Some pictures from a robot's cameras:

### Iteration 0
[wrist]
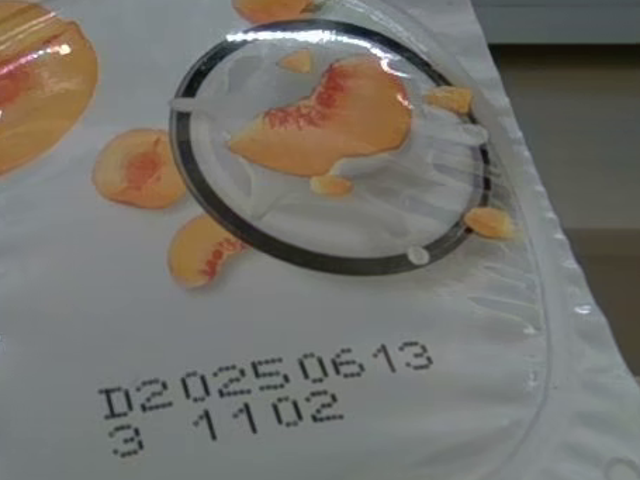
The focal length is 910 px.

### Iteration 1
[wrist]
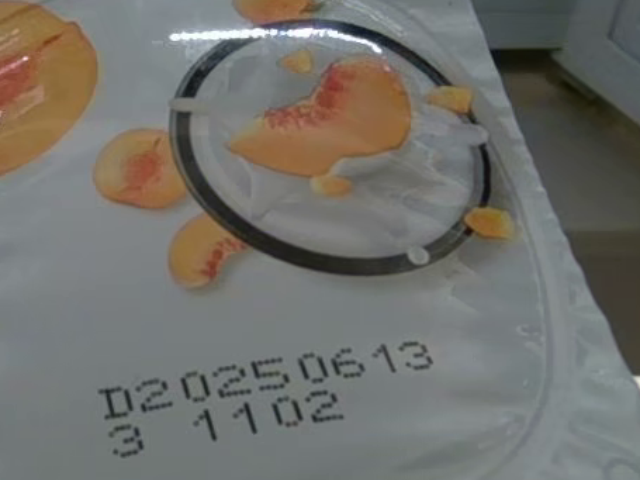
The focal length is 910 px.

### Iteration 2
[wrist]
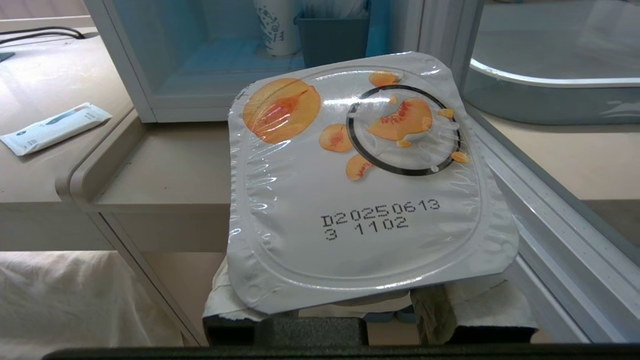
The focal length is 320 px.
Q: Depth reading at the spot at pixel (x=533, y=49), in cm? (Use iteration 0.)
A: 54.7 cm
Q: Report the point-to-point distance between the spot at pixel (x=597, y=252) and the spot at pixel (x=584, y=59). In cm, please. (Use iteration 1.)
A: 10.4 cm
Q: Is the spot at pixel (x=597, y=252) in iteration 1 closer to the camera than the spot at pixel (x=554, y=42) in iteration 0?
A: yes
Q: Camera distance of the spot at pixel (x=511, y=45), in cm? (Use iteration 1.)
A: 52.6 cm
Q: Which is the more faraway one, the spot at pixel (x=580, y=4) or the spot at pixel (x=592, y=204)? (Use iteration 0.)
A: the spot at pixel (x=580, y=4)
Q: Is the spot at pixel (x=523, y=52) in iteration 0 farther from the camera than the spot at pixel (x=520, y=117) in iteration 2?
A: yes
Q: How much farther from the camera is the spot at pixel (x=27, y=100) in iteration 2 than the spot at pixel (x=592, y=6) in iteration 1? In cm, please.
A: 8.2 cm
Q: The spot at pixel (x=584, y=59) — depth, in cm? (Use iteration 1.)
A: 48.7 cm
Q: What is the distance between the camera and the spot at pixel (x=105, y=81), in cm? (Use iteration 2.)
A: 59.6 cm
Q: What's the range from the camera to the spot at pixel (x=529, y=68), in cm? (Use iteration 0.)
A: 52.9 cm
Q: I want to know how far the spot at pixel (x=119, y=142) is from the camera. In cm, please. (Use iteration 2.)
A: 40.1 cm
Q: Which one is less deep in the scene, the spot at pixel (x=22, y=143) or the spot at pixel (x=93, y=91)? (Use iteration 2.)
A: the spot at pixel (x=22, y=143)
